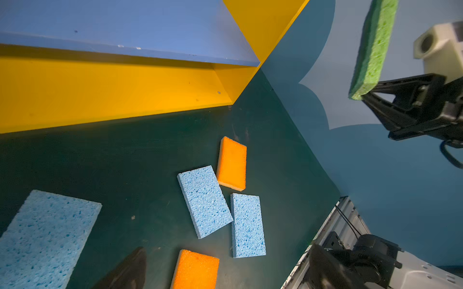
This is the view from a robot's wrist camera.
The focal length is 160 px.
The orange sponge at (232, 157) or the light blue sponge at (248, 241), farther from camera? orange sponge
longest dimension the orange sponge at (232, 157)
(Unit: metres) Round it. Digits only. 0.11
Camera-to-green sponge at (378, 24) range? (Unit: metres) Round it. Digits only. 0.20
